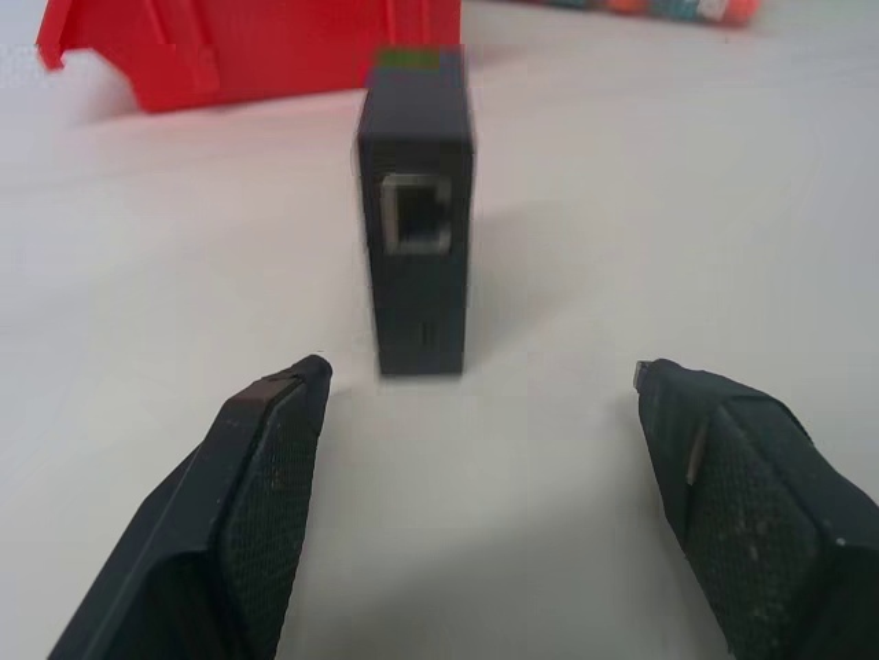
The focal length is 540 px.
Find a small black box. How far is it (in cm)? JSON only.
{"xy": [414, 134], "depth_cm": 8.4}
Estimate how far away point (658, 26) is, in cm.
34.1
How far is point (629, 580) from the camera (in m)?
0.086
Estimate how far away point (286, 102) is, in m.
0.258
